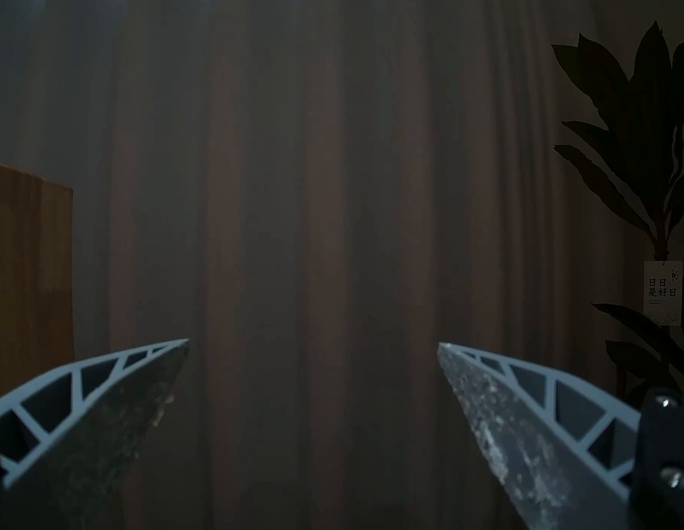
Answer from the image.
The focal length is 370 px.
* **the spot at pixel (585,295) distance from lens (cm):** 96
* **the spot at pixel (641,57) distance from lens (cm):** 62
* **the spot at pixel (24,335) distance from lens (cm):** 24
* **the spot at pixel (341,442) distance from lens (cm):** 84
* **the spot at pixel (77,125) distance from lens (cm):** 78
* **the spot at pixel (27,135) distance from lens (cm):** 75
